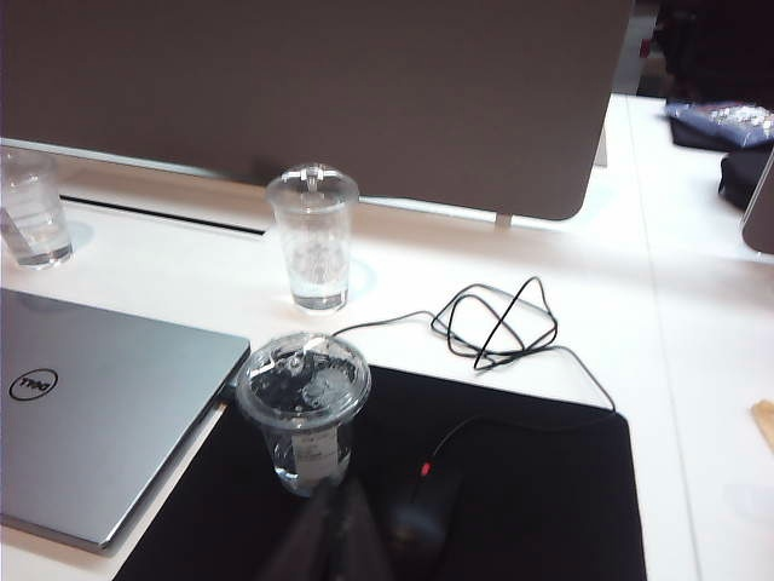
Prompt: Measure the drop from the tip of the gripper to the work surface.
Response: Around 31.0 centimeters.

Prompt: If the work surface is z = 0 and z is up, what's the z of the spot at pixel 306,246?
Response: Around 9.7 centimeters.

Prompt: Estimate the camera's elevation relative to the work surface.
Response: Around 39.7 centimeters.

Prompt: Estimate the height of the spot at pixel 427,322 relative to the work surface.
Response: Around 0.0 centimeters.

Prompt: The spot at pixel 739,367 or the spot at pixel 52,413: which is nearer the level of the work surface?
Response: The spot at pixel 739,367.

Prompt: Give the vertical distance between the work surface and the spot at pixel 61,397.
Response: Around 2.0 centimeters.

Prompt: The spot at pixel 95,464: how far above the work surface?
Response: Around 1.9 centimeters.

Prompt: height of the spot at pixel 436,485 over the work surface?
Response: Around 2.5 centimeters.

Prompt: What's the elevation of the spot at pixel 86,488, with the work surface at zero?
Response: Around 2.0 centimeters.

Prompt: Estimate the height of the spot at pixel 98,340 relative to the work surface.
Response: Around 2.0 centimeters.

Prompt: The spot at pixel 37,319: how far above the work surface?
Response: Around 2.0 centimeters.

